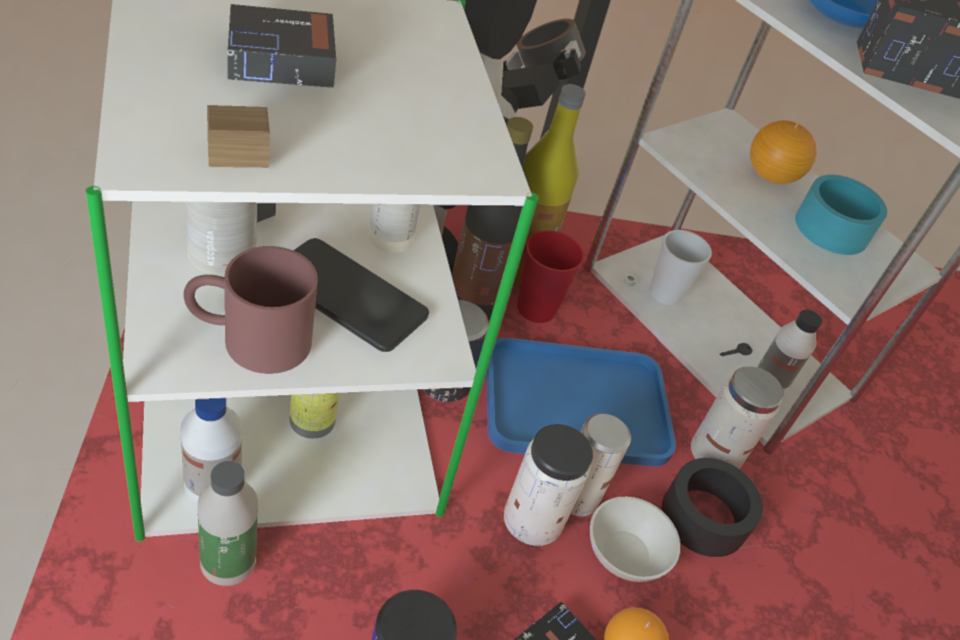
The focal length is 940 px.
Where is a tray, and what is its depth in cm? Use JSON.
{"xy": [576, 393], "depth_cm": 121.5}
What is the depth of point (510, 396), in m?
1.191
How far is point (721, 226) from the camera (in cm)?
279.8
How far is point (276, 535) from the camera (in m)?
1.002
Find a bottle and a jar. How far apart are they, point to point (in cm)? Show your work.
Bottle: pixel (208, 442), depth ≈ 92.9 cm
Jar: pixel (738, 416), depth ≈ 109.1 cm
Gap across the image ≈ 56.7 cm
Depth gap = 109.1 − 92.9 = 16.2 cm
Straight-line distance = √(gap across the image² + depth gap²) = √(56.7² + 16.2²) = 59.0 cm
